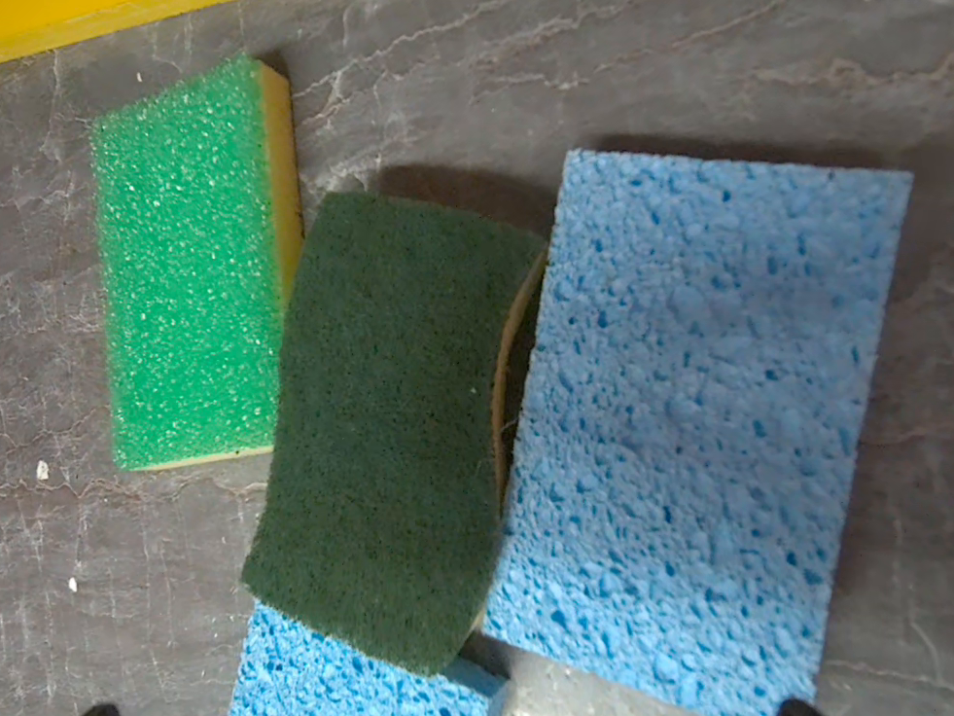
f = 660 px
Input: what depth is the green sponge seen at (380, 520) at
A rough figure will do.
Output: 17 cm
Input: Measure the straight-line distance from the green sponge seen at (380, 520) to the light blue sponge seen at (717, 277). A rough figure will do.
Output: 10 cm
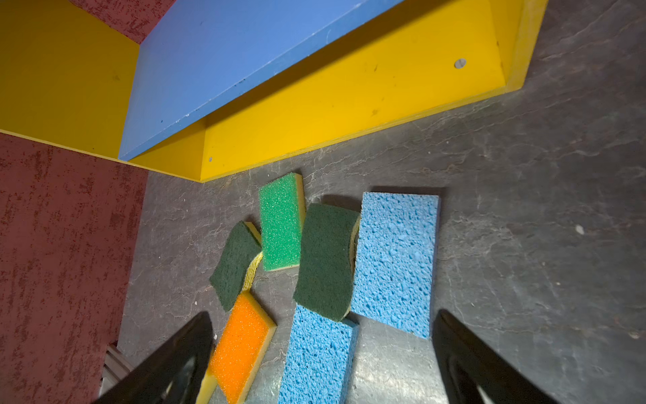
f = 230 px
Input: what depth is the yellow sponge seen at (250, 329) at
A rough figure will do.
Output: 30 cm
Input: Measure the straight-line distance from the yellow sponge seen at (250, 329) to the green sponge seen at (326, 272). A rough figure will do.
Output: 14 cm
